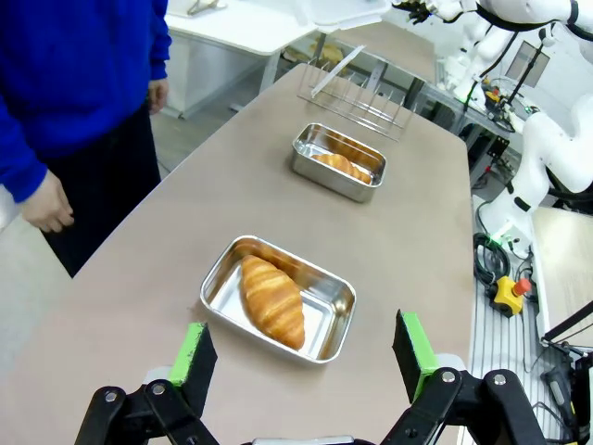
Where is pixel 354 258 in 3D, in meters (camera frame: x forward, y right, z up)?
(0.558, 0.097, -0.052)

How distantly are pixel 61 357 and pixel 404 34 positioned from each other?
8.933 feet

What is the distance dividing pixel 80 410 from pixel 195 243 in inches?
11.57

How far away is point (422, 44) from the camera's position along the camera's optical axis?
2.161 metres

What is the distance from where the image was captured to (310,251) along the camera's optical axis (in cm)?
54.3

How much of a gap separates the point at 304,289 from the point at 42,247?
1448 mm

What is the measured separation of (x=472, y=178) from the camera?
1.910 meters

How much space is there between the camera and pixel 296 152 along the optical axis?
0.614 meters

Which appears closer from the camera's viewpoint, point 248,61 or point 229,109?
point 229,109

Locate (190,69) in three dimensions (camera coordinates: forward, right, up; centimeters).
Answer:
(199.6, -70.7, 105.3)

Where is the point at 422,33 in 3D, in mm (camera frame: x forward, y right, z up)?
(2477, 1110, 1701)

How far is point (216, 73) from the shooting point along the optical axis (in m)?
2.332

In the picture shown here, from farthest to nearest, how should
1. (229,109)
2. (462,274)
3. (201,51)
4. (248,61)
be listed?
(248,61), (229,109), (201,51), (462,274)

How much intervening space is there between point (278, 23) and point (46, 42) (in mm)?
1175

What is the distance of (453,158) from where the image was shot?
34.85 inches

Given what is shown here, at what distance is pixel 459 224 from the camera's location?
698 mm

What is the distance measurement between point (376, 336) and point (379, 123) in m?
0.615

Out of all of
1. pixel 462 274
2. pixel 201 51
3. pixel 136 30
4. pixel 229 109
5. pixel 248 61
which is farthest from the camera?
pixel 248 61

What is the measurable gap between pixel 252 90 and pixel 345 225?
2358 mm

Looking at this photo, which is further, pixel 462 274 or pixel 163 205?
pixel 462 274

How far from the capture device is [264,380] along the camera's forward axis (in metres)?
0.392

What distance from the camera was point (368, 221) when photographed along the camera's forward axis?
623mm

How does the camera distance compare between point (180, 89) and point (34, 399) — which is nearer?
point (34, 399)
